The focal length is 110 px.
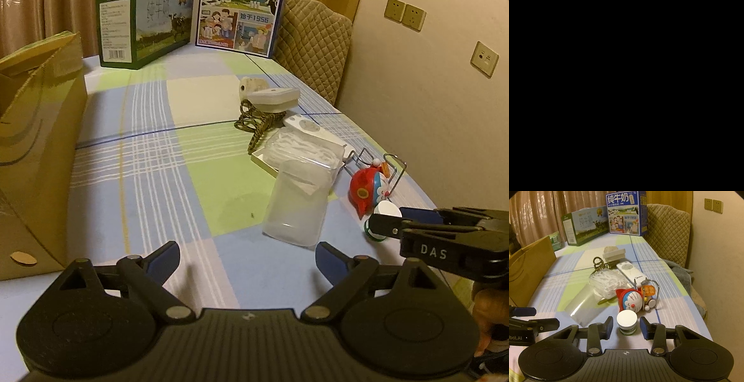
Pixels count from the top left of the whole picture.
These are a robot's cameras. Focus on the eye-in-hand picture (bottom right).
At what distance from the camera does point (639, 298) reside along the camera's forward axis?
0.593 feet

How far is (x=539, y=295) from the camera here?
0.873 ft

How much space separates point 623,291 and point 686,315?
0.435 feet

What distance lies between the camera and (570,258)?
42.5 cm

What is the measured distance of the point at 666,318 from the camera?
0.191 m

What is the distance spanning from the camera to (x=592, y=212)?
1.618 ft

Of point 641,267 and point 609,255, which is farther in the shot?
point 641,267

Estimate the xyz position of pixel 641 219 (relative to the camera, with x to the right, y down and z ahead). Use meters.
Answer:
(0.085, -0.399, 0.497)

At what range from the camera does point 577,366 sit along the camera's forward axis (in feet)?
0.135

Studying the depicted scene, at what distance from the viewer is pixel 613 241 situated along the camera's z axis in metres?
0.516

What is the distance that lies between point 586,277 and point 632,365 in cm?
29.9

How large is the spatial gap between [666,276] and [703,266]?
0.619 m

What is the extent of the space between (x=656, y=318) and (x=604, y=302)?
0.371ft

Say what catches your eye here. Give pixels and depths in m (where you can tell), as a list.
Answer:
- Doraemon toy (632, 299): 0.176 m
- wire rack (658, 291)
- white remote (631, 271): 0.282 m
- desk (670, 294): 0.235 m
- small white-lidded jar (626, 322): 0.158 m

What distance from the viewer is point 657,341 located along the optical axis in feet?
0.221

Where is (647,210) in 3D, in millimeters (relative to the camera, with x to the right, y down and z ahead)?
(134, -523, 545)

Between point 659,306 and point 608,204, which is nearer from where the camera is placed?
point 659,306
